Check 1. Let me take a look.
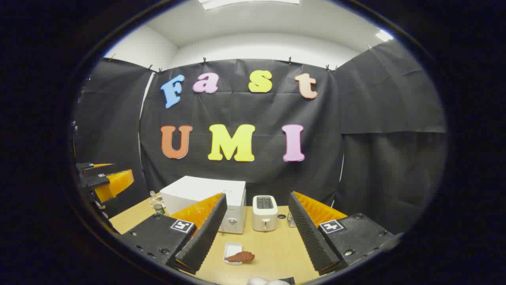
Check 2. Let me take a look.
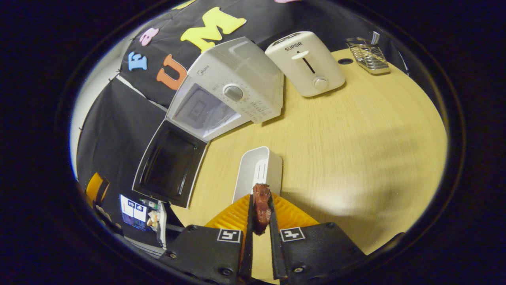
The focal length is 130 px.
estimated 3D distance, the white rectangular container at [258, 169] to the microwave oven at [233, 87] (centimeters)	19.3
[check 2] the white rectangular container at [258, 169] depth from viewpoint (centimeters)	23.8
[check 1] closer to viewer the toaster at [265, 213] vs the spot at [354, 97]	toaster at [265, 213]
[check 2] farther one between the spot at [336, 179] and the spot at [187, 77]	spot at [187, 77]
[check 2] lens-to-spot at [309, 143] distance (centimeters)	21.1
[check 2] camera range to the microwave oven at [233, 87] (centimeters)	22.3
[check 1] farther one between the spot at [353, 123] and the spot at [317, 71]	spot at [317, 71]
